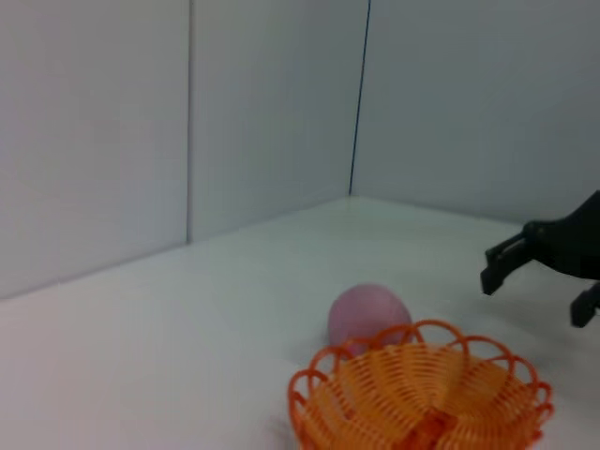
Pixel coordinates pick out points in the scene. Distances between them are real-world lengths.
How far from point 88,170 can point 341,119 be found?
0.432 m

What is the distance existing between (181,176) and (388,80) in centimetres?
40.0

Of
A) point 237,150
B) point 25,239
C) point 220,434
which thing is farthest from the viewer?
point 237,150

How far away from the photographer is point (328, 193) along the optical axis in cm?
87.2

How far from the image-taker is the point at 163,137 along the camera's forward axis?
57.5cm

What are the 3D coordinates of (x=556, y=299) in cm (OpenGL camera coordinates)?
(26.2, -7.2, -57.5)

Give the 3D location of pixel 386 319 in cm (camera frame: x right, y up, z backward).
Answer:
(6.3, -6.2, -38.8)

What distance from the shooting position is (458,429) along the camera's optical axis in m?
0.335

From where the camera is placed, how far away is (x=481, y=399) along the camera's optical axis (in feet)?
1.150

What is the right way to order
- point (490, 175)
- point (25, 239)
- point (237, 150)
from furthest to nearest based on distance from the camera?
point (490, 175) → point (237, 150) → point (25, 239)

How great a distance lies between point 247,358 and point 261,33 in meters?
0.392

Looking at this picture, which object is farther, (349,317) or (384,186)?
(384,186)

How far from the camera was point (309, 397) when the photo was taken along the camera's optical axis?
1.004ft

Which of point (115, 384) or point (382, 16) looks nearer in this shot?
point (115, 384)

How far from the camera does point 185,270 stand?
584 millimetres

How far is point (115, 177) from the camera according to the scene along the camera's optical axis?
54.2cm

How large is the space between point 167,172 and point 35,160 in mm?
144

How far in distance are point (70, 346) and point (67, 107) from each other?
0.199 metres

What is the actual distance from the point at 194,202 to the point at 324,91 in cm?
27.0

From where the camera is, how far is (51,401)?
0.366 metres

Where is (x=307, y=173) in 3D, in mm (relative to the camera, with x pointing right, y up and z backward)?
(19, 77, -809)

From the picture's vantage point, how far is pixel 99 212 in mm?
539

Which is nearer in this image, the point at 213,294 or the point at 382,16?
the point at 213,294
